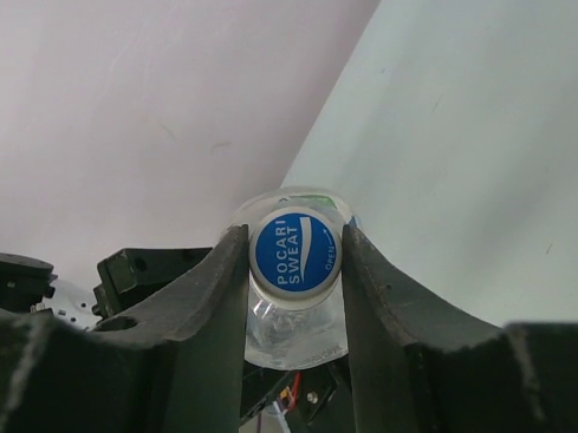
Edge to edge, the blue-white label spans 0.9 inches.
The camera is separated from the blue-white label by 5.3 inches.
